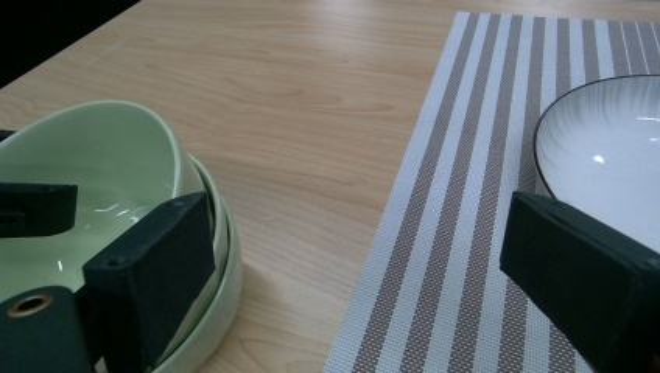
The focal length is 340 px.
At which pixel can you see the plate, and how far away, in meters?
[607, 140], 0.243 meters

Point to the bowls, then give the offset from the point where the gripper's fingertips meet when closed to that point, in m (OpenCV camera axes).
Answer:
(101, 156), offset (-0.129, -0.022, 0.065)

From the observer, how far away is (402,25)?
0.40 metres

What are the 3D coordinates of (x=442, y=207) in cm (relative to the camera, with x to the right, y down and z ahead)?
(7.8, 1.5, 23.3)

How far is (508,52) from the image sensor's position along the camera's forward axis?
33.8cm

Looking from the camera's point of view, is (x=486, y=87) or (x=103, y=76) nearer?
(x=486, y=87)

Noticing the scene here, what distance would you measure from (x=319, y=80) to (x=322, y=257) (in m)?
0.20

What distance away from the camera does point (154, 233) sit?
7.0cm

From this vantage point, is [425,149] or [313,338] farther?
[425,149]

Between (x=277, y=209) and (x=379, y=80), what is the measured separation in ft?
0.56

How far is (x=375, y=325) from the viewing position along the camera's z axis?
0.19m

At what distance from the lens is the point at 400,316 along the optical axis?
7.56 inches

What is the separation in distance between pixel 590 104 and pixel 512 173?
0.08m

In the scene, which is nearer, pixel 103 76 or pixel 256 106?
pixel 256 106

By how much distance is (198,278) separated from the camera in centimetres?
8.5

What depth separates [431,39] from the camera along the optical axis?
36.9cm

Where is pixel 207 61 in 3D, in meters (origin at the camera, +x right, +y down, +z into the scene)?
(-0.143, -0.147, 0.397)

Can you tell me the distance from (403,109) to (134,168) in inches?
8.57

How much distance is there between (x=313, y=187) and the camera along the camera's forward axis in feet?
0.85
